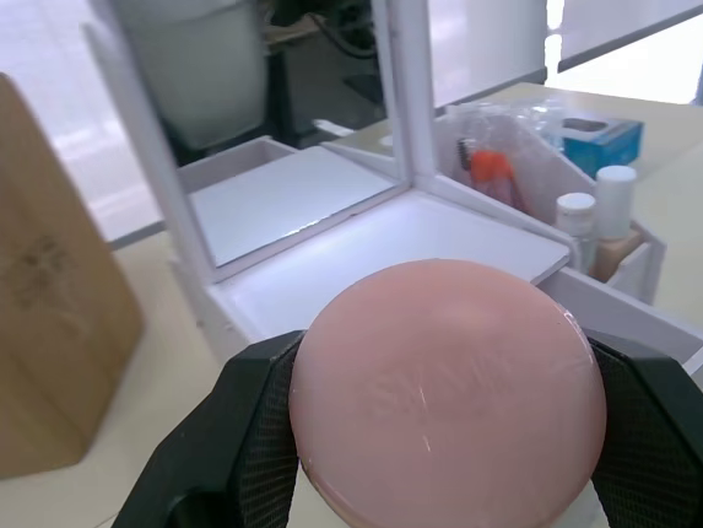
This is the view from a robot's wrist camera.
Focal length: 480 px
Operator: Relative to the camera, where is the round pink makeup sponge? Axes are x right, y down, z forward; units are centimeters.
Robot: (0.9, 1.6, 7.4)
Operator: Estimate the camera-relative 3D coordinates of the beige bottle. Units: centimeters. Axes: x right, y down, z forward.
Robot: (15.2, -3.6, 31.7)
